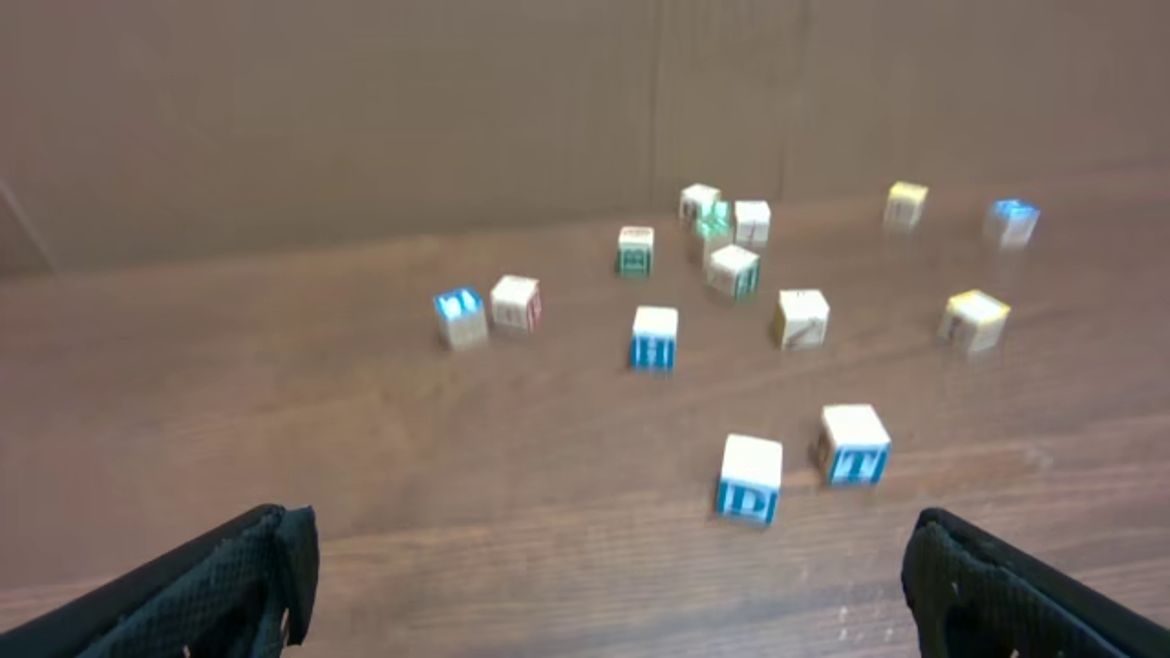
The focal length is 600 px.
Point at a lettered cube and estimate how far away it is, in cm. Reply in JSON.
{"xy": [754, 456], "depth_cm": 31.2}
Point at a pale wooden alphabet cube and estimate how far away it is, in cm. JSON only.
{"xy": [518, 289], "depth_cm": 46.8}
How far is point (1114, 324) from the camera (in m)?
0.447
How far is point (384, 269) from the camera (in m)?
0.561
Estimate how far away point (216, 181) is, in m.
0.588
